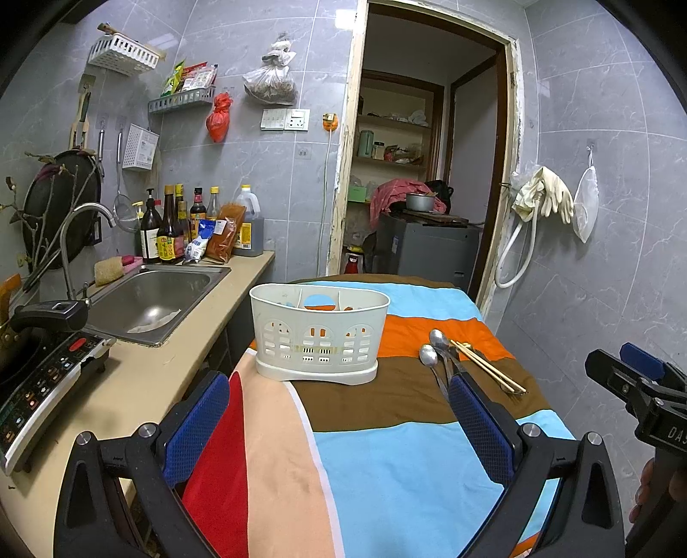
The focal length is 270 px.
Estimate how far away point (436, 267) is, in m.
1.417
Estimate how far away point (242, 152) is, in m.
0.812
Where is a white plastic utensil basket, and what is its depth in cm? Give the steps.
Pixel: (301, 344)
Endpoints: (254, 330), (380, 338)
Apparent size = sqrt((380 - 254)^2 + (338 - 330)^2) = 126 px
True size ≈ 17.5 cm
Distance from the camera = focal length * true size / apparent size = 270 * 17.5 / 126 = 37.5 cm
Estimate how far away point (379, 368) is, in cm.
41.9
